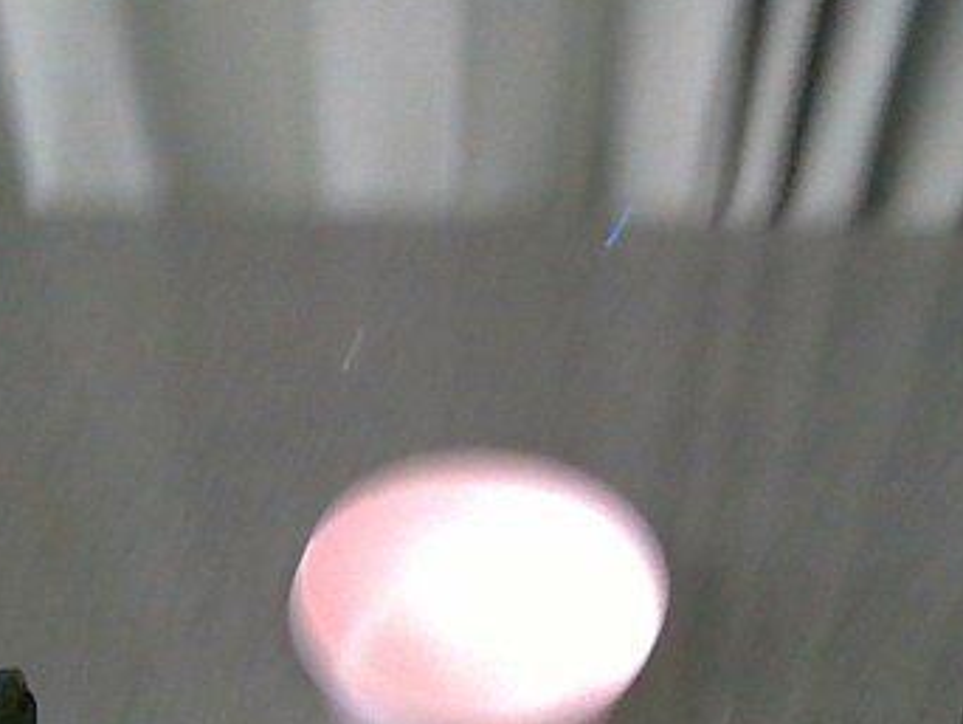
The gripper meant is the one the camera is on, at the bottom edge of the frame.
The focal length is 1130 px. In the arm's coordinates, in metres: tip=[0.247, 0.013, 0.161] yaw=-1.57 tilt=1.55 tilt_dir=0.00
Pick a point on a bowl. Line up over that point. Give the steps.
Bowl: at (477, 609)
Going straight down, the gripper lands: below the picture
Offset right in the picture ≈ 0.016 m
Offset up in the picture ≈ 0.254 m
Picture right, in the arm's axes = (cos(yaw), sin(yaw)) = (cos(-1.57), sin(-1.57)) = (0.001, -1.000)
Picture up, in the arm's axes = (-sin(yaw), cos(yaw)) = (1.000, 0.001)
Move = offset right × picture right + offset up × picture up = 0.016 × (0.001, -1.000) + 0.254 × (1.000, 0.001) = (0.254, -0.016) m
Target = tip + move = (0.247, 0.013) + (0.254, -0.016) = (0.501, -0.003) m
Distance to move = √(0.254² + (-0.016)²) = 0.255 m
Lined up before the move (within 0.02 m)? 0.255 ≥ 0.02, so no
